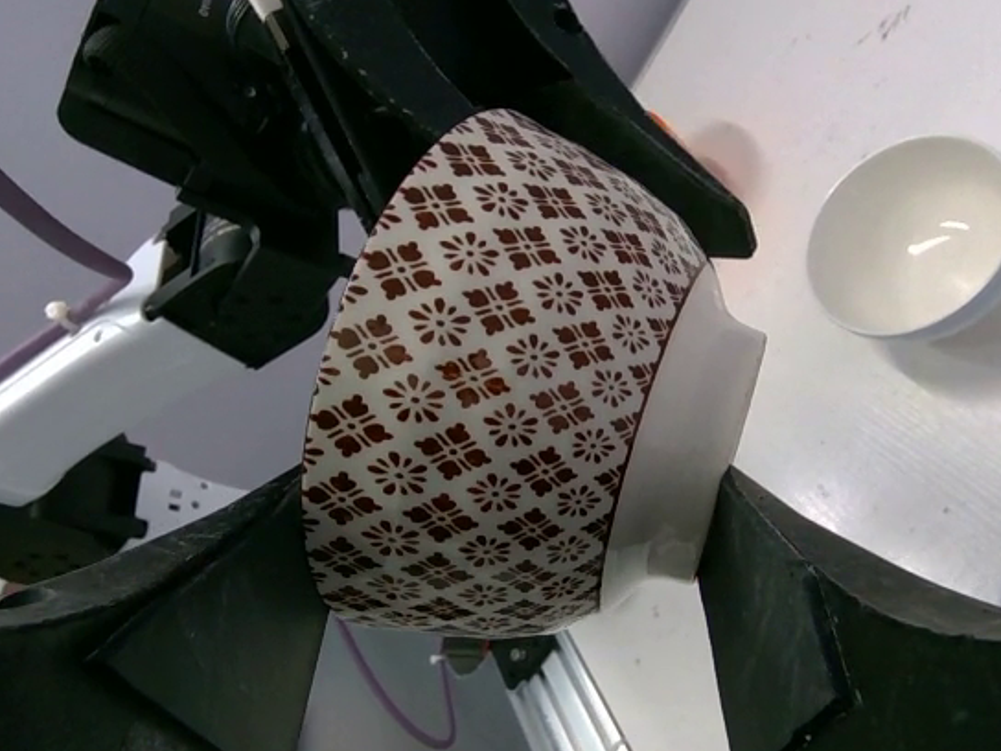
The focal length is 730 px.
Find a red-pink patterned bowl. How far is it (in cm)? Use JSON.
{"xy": [540, 370], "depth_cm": 11.0}
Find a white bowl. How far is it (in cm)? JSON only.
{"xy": [917, 243], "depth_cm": 43.2}
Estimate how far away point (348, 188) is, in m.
0.212
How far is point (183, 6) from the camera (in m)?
0.229
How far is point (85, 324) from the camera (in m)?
0.332
